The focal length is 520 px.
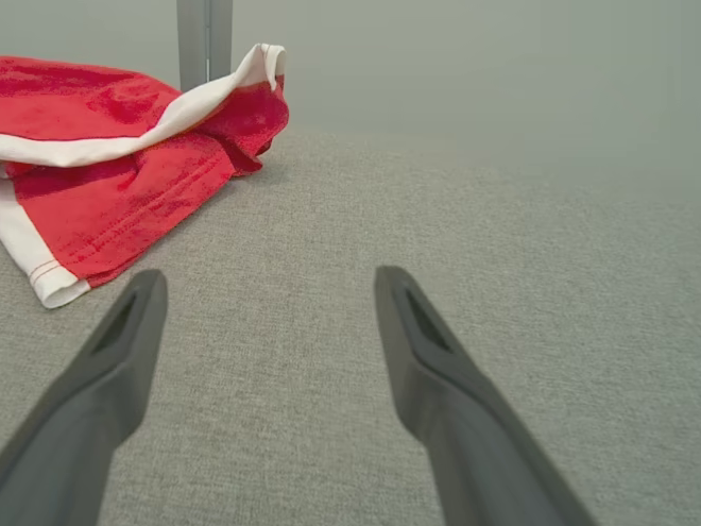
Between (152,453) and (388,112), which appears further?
(388,112)

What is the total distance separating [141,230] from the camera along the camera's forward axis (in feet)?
0.81

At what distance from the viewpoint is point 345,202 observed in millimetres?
322

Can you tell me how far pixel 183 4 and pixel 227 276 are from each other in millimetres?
509

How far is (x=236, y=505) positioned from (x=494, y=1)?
25.52 inches

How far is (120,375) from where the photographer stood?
78 millimetres

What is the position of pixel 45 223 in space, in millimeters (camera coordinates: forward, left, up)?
(232, 148, 19)

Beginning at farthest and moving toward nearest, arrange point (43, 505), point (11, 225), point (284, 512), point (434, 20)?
point (434, 20)
point (11, 225)
point (284, 512)
point (43, 505)

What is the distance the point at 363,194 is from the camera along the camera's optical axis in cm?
33.3

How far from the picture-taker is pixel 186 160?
0.28 m

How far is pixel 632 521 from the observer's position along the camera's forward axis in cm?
20.2

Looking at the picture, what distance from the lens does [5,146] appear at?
0.24 meters

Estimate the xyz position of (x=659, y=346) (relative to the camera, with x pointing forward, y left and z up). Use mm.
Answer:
(276, -143, -39)

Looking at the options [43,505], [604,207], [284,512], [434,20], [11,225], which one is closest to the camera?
[43,505]

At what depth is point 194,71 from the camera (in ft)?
2.16

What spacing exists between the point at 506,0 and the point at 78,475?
2.323 feet

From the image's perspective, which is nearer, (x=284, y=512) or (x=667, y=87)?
(x=284, y=512)

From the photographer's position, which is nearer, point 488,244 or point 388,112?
point 488,244

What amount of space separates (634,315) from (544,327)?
5.6cm

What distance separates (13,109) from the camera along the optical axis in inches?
10.67

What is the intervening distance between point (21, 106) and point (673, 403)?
360 mm

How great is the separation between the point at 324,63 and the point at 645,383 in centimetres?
54.6

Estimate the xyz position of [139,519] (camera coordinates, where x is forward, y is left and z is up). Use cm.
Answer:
(16.0, 6.7, -8.2)
